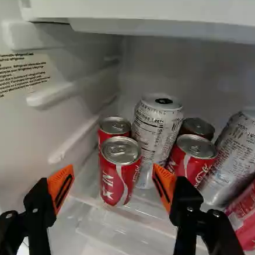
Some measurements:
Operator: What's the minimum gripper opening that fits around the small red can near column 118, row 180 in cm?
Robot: About 5.0cm.
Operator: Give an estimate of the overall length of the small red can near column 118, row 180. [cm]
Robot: About 10.5cm.
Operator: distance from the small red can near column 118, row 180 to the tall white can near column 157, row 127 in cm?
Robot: About 8.3cm.
